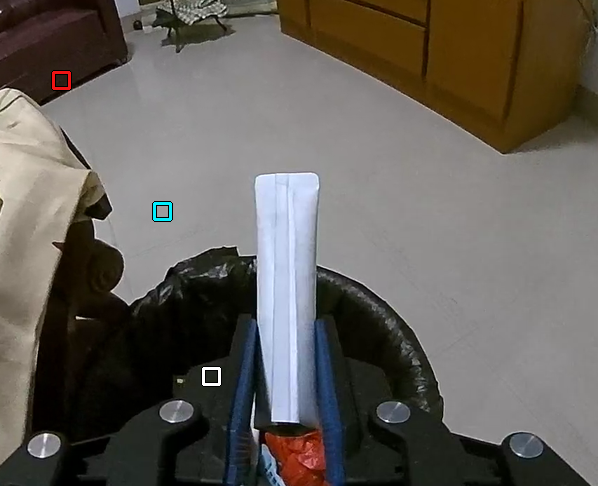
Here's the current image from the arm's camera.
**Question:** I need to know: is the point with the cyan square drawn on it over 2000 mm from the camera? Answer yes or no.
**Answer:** no

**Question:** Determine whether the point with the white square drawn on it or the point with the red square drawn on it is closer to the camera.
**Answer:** point with the white square drawn on it

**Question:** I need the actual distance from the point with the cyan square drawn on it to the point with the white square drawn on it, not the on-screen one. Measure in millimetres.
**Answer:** 1086

